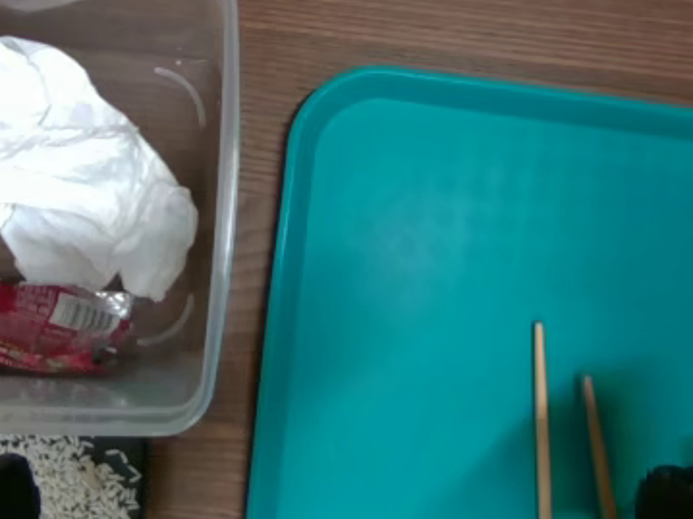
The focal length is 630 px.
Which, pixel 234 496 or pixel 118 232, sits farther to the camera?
pixel 234 496

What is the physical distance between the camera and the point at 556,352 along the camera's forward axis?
35.5cm

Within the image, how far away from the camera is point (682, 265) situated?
1.190 feet

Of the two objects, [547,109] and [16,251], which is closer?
[16,251]

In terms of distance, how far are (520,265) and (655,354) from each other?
0.097 metres

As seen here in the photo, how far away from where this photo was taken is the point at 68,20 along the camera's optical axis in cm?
30.7

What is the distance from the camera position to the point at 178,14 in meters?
0.282

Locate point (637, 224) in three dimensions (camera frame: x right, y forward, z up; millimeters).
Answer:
(167, 359, 20)

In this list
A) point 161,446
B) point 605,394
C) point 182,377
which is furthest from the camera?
point 605,394

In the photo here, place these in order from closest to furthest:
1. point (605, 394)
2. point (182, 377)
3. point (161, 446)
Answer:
1. point (182, 377)
2. point (161, 446)
3. point (605, 394)

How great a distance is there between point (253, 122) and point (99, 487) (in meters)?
0.210

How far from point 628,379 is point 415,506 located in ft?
0.466

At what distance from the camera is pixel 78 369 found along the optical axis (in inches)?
11.88

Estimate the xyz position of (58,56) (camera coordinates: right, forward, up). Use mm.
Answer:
(-137, 298, 97)

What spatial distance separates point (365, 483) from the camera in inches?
13.54

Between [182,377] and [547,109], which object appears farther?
[547,109]

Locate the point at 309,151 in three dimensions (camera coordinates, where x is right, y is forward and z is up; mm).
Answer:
(-19, 334, 57)

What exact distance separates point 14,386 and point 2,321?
39mm

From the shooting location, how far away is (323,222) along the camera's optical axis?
34.0 centimetres

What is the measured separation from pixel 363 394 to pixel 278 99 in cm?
16.7

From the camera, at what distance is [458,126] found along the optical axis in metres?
0.346

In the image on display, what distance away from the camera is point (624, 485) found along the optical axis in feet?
1.184

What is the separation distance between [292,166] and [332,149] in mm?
27
